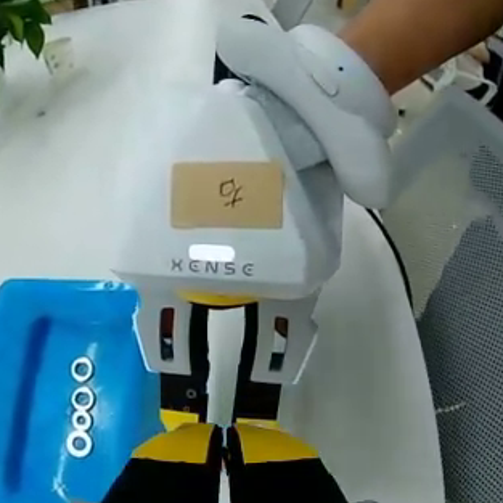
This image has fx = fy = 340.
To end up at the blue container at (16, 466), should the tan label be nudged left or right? left
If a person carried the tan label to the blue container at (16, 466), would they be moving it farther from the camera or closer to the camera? farther
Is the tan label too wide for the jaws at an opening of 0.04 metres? no
